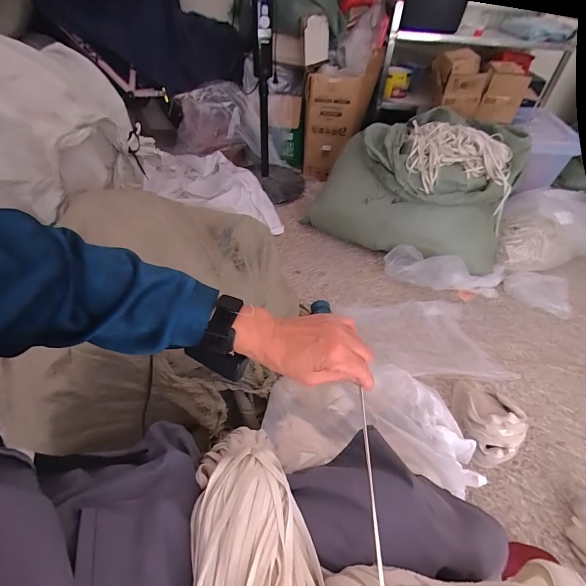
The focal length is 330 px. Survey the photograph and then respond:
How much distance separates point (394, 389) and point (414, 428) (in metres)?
0.080

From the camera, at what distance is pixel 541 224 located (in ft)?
3.740

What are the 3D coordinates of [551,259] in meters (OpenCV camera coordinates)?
(0.909, -0.118, 1.151)

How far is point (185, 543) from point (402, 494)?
223 mm

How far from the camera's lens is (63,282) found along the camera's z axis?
0.280m

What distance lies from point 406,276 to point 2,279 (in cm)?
105.8

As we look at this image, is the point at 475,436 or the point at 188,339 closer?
the point at 188,339

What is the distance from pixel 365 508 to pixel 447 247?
0.968 metres

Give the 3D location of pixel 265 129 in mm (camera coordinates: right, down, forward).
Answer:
(-115, -676, 1358)

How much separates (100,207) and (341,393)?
0.641 meters

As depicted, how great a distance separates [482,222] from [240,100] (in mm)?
1021

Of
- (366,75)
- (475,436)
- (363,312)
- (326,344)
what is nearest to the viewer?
(326,344)

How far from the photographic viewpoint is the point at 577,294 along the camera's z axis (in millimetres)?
1140

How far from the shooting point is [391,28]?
120.1 cm

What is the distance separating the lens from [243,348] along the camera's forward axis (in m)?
0.334

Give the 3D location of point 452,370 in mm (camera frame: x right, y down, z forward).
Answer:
(452, 219, 929)

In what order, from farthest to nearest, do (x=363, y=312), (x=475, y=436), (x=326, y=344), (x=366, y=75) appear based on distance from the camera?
(x=366, y=75)
(x=363, y=312)
(x=475, y=436)
(x=326, y=344)

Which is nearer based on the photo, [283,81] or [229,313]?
[229,313]

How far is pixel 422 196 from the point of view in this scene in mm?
1014

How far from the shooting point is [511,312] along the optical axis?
1086 mm

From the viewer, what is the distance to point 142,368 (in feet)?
1.745

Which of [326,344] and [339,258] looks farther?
[339,258]

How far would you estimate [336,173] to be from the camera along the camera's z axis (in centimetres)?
126.3
